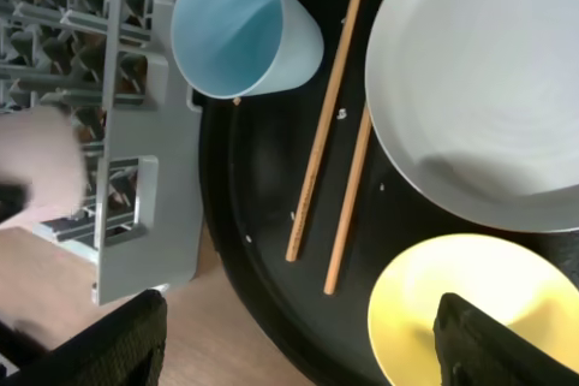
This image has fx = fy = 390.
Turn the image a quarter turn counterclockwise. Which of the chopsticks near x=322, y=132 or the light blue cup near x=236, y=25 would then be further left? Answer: the light blue cup
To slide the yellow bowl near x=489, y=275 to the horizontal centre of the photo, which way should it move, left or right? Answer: left
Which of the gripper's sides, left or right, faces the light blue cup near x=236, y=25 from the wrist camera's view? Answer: left
